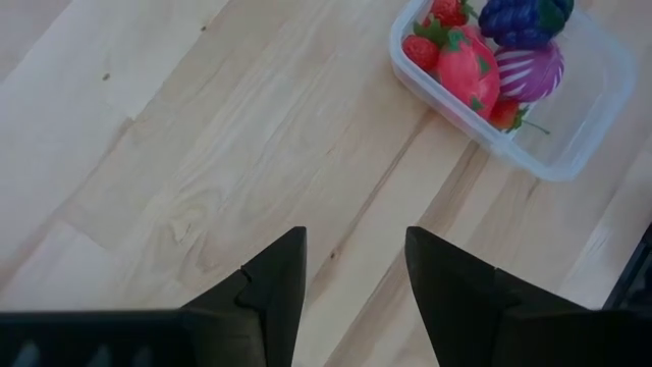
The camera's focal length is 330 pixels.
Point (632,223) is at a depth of 29.7cm.
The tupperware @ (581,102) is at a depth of 29.2cm.
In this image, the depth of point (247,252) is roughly 26.0cm.
